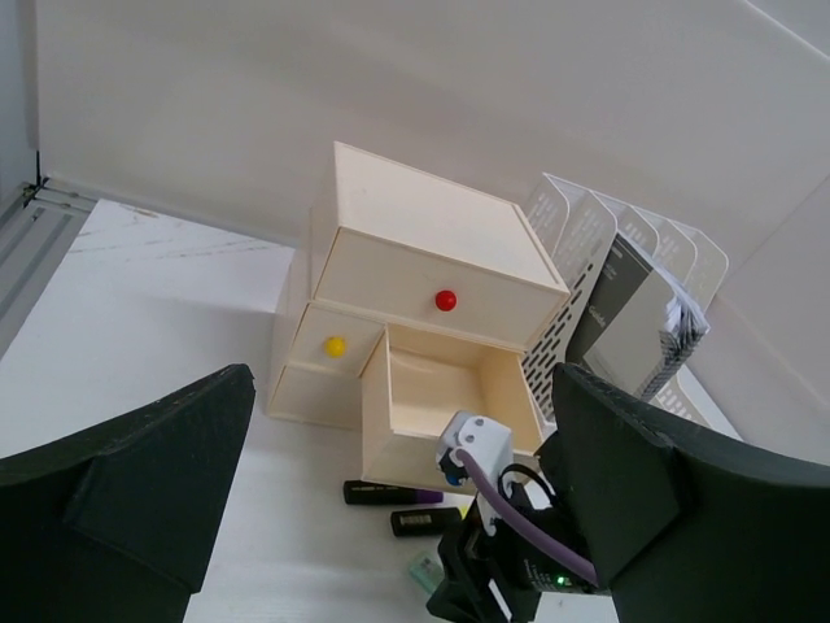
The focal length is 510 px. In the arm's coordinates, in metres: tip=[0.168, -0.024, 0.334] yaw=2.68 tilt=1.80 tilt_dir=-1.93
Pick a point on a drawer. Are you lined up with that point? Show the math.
Drawer: at (422, 377)
Where the gripper would land if lowered straight down: below the image
Offset right in the image ≈ 0.116 m
Offset up in the image ≈ 0.285 m
Image right, in the arm's axes = (cos(yaw), sin(yaw)) = (cos(2.68), sin(2.68)) = (-0.895, 0.445)
Image up, in the arm's axes = (-sin(yaw), cos(yaw)) = (-0.445, -0.895)
Move = offset right × image right + offset up × image up = 0.116 × (-0.895, 0.445) + 0.285 × (-0.445, -0.895) = (-0.231, -0.203) m
Goal = tip + move = (0.168, -0.024) + (-0.231, -0.203) = (-0.063, -0.227) m
Distance to move = √((-0.231)² + (-0.203)²) = 0.308 m
Lined up (within 0.02 m)? 0.308 ≥ 0.02, so no
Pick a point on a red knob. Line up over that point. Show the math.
Red knob: at (445, 299)
Where the gripper would land if lowered straight down: below the image
Offset right in the image ≈ 0.088 m
Offset up in the image ≈ 0.259 m
Image right, in the arm's axes = (cos(yaw), sin(yaw)) = (cos(2.68), sin(2.68)) = (-0.895, 0.445)
Image up, in the arm's axes = (-sin(yaw), cos(yaw)) = (-0.445, -0.895)
Move = offset right × image right + offset up × image up = 0.088 × (-0.895, 0.445) + 0.259 × (-0.445, -0.895) = (-0.194, -0.193) m
Goal = tip + move = (0.168, -0.024) + (-0.194, -0.193) = (-0.026, -0.217) m
Distance to move = √((-0.194)² + (-0.193)²) = 0.274 m
Lined up to begin with (within 0.02 m)? 0.274 ≥ 0.02, so no
